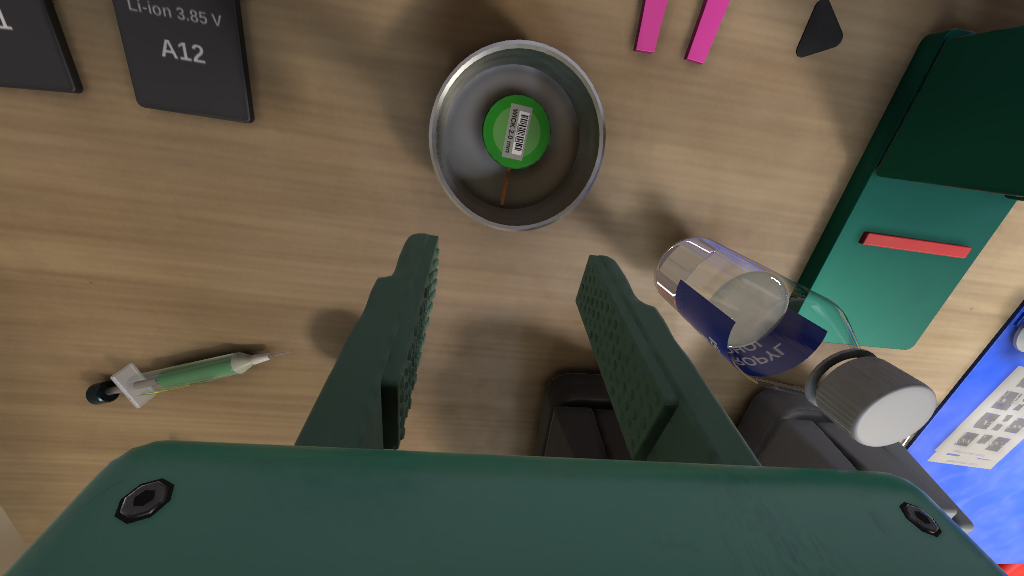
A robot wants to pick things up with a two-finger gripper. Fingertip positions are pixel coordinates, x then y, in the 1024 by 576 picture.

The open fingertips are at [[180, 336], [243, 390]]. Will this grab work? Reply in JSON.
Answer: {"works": true}

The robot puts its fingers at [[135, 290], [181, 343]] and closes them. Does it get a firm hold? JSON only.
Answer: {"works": false, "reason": "misses"}

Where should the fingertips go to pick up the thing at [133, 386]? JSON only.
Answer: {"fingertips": [[183, 344], [222, 388]]}

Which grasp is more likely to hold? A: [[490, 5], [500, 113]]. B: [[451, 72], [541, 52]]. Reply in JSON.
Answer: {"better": "A", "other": "too_narrow"}

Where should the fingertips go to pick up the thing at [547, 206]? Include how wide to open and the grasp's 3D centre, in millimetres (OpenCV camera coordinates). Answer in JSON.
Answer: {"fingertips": [[419, 152], [564, 44]], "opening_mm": 90, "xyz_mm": [-12, -96, 186]}

